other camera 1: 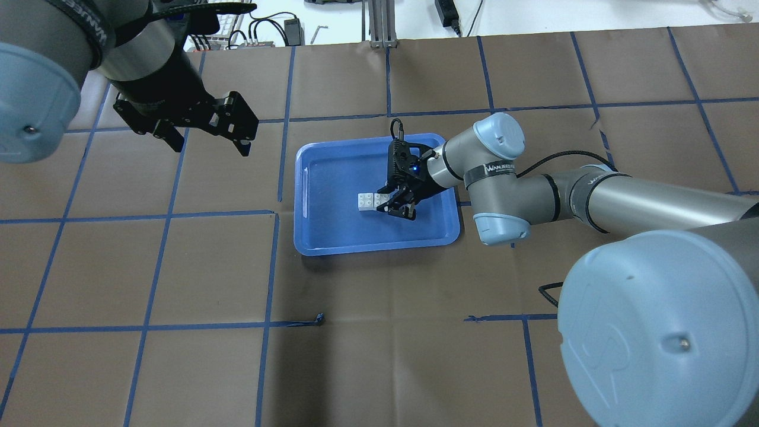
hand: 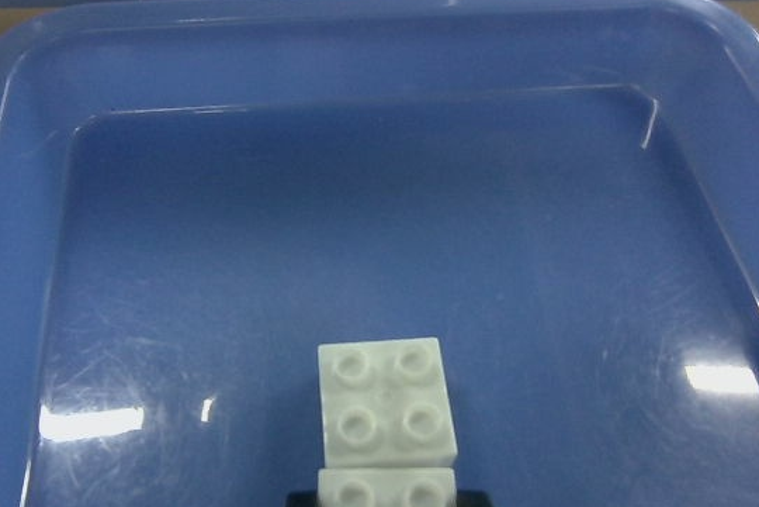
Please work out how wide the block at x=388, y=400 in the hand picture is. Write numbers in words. Thirty-one millimetres.
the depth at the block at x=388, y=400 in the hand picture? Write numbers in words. One hundred sixty millimetres.
